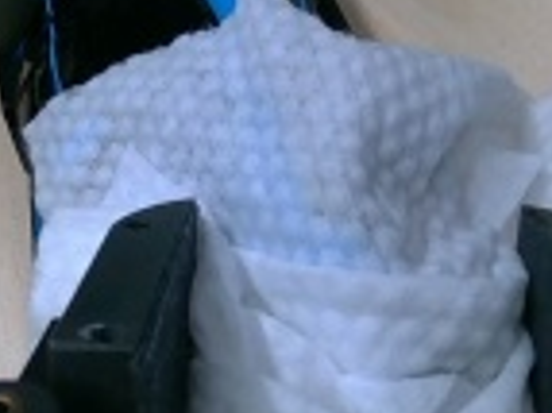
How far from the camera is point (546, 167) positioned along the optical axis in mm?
112

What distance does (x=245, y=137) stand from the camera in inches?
3.86

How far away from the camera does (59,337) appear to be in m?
0.07

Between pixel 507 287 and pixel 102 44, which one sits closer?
pixel 507 287

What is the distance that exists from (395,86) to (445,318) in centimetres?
2.7

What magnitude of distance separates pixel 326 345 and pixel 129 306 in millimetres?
25

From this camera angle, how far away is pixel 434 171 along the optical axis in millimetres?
98

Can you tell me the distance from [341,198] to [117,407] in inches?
1.40

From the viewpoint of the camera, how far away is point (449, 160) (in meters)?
0.10

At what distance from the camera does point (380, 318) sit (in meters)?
0.09

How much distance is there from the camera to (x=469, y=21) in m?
0.18

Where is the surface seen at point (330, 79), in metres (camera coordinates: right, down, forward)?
(0.006, -0.015, 0.096)

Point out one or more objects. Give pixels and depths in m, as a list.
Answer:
- wipe (326,225): 0.092 m

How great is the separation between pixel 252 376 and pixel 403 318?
1.7cm

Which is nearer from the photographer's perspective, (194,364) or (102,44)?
(194,364)

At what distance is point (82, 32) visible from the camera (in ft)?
0.53

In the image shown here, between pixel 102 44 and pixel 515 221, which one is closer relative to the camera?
pixel 515 221

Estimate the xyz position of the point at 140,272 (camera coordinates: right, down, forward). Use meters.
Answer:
(-0.013, 0.006, 0.080)
